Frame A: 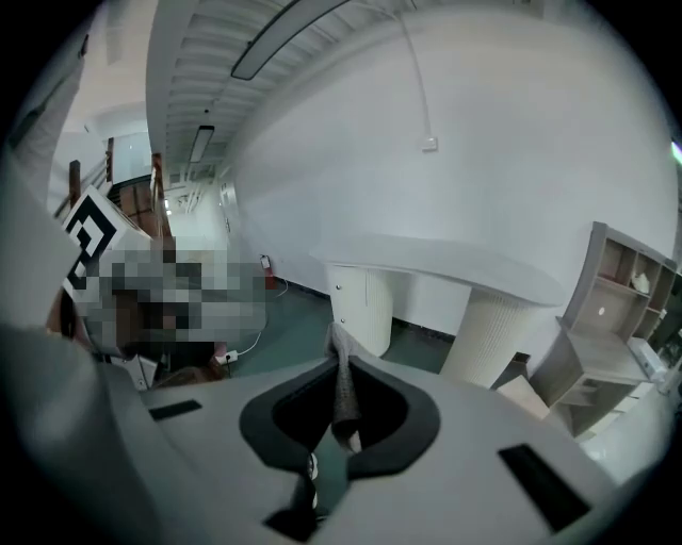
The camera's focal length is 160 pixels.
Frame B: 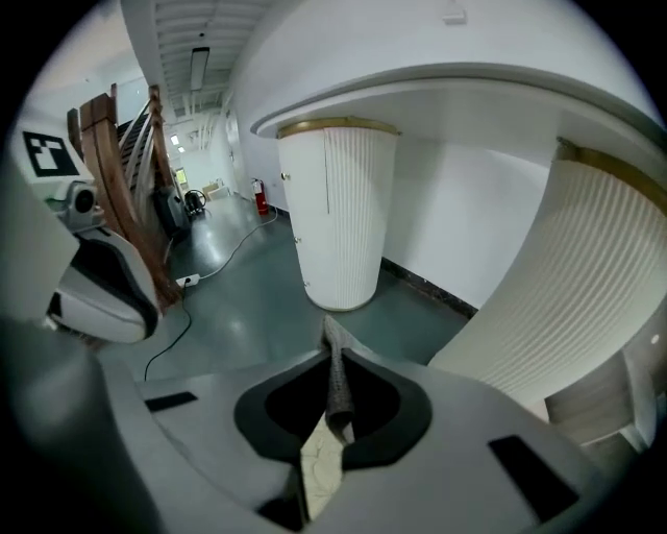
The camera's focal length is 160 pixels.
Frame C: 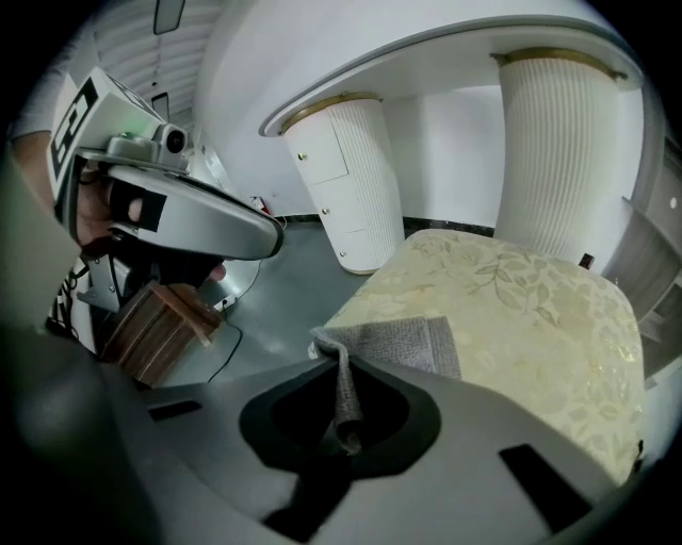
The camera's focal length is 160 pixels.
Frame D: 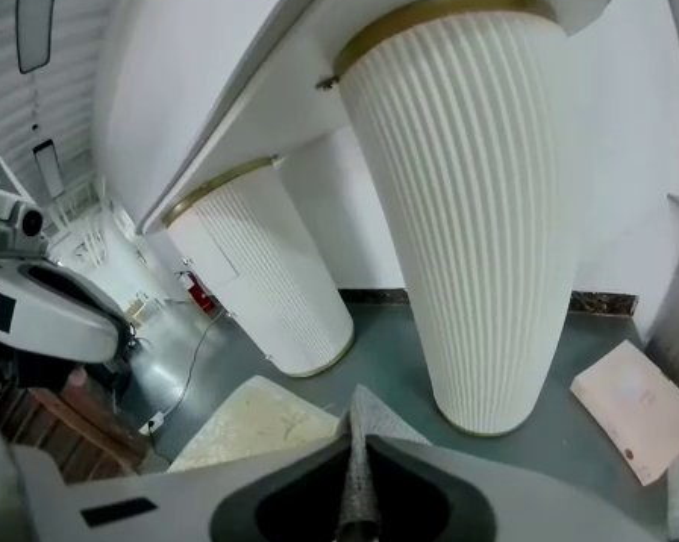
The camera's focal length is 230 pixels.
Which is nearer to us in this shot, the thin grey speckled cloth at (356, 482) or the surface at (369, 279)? the thin grey speckled cloth at (356, 482)
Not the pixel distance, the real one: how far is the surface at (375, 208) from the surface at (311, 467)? approx. 84 cm
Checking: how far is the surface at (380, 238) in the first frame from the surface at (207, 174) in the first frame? approx. 469 cm
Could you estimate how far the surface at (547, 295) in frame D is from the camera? approx. 22 cm
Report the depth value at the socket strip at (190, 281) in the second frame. approx. 90 cm
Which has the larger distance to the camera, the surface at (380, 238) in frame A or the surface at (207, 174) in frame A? the surface at (207, 174) in frame A
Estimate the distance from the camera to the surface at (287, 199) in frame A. approx. 160 cm
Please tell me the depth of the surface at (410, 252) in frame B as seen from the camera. approx. 80 cm
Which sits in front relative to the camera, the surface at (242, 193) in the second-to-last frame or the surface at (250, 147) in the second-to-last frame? the surface at (250, 147) in the second-to-last frame
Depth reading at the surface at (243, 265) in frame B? approx. 109 cm
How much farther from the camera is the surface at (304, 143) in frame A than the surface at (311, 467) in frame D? 114 cm
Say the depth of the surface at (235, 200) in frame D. approx. 59 cm
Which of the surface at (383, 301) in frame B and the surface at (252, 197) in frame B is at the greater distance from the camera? the surface at (252, 197) in frame B
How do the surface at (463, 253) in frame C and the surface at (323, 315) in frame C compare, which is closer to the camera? the surface at (463, 253) in frame C
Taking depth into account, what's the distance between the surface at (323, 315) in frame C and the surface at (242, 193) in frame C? approx. 268 cm
